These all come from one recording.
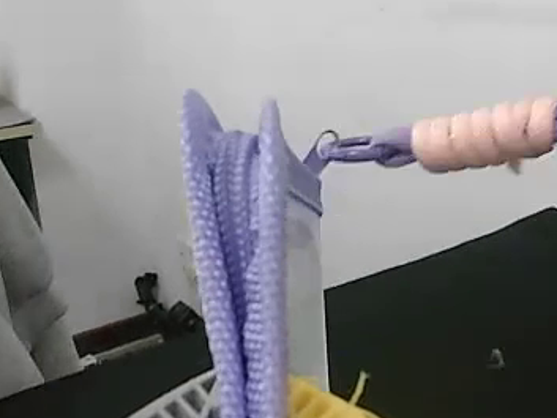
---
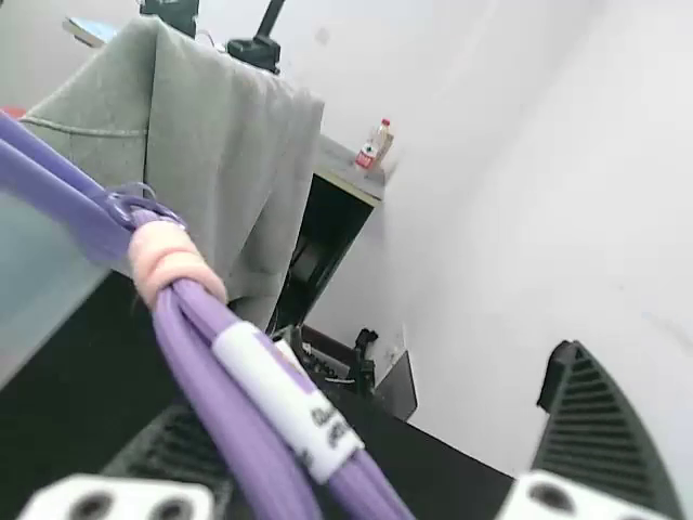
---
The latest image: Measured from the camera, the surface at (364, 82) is 77 inches away.
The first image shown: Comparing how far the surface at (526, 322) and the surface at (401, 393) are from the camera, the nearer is the surface at (401, 393).
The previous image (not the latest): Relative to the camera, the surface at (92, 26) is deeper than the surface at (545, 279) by 47 inches.
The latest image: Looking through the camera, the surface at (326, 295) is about 85 inches away.
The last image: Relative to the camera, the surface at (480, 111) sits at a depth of 67 inches.
